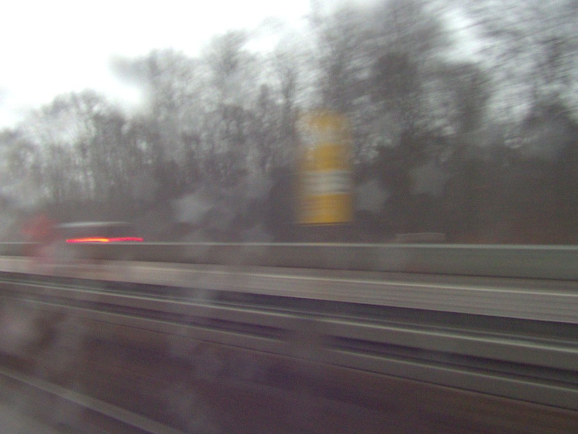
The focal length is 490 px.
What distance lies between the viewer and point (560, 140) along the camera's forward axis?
4313 centimetres

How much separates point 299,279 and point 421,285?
36.1 inches

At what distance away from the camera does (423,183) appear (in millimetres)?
32912

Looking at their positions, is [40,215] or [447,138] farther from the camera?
[40,215]

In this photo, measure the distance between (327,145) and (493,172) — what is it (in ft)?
54.5

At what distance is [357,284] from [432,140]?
41.2m

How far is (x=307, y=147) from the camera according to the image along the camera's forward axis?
19.9m

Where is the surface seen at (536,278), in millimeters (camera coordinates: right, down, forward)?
(1384, 341, 2983)

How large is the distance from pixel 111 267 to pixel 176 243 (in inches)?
33.1

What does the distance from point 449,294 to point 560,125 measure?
4549 centimetres

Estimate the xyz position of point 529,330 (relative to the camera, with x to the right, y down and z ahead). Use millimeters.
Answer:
(1549, 727, 3434)

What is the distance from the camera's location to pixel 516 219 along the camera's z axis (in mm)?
3053

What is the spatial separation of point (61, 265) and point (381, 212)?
13.5 feet

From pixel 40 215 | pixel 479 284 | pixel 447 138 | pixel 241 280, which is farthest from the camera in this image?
pixel 40 215

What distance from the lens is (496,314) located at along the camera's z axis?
3.62 m

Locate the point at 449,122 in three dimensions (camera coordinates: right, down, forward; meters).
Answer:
(10.91, -6.30, 35.76)

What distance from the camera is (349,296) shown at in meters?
3.84

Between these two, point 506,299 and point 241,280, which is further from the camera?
point 241,280

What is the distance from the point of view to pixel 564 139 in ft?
141

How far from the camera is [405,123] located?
133ft

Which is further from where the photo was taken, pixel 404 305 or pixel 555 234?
pixel 404 305

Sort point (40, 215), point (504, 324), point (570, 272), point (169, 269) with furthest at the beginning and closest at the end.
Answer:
point (40, 215) > point (169, 269) > point (504, 324) > point (570, 272)

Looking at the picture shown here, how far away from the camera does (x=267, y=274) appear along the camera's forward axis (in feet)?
13.0
